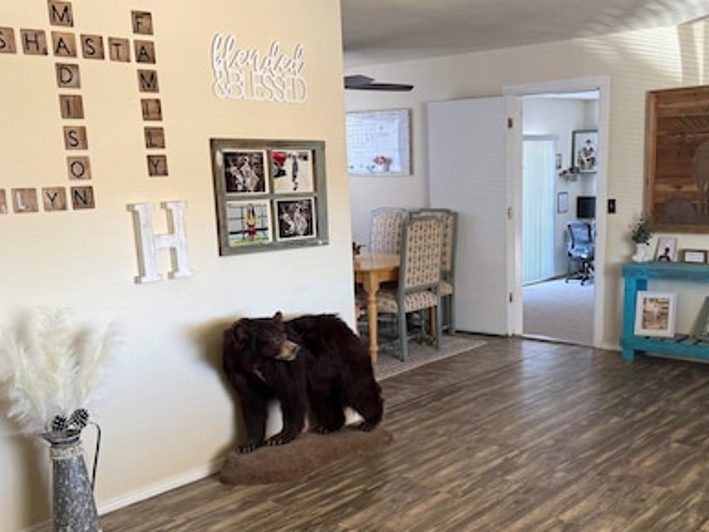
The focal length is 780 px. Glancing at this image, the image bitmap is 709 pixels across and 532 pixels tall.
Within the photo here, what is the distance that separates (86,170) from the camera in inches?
136

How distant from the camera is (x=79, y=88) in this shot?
11.3ft

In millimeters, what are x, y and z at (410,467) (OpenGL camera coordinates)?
(281, -1016, -3857)

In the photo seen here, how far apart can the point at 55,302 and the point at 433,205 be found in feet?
13.5

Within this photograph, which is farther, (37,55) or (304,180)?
(304,180)

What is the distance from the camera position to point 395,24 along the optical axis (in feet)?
17.0

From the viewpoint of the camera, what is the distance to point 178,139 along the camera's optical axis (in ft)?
12.3

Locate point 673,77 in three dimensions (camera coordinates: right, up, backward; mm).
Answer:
(2268, 1339, -5457)

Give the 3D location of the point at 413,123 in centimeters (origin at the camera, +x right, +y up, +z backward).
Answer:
(54, 126, -705)

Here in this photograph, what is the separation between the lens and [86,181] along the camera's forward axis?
11.4ft

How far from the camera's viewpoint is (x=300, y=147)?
425cm

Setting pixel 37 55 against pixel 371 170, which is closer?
pixel 37 55

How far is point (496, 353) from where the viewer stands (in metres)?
6.10

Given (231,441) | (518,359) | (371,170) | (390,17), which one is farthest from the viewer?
(371,170)

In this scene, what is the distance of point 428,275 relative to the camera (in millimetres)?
6138

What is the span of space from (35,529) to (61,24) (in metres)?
2.08

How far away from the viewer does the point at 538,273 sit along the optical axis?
31.0 ft

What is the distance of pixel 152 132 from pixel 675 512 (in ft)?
9.35

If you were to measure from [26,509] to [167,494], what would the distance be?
0.63 meters

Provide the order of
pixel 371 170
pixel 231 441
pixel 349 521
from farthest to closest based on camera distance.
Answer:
pixel 371 170 > pixel 231 441 > pixel 349 521

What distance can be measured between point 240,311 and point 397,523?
142 centimetres

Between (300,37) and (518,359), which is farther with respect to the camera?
(518,359)

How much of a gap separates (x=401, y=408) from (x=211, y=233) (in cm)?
170
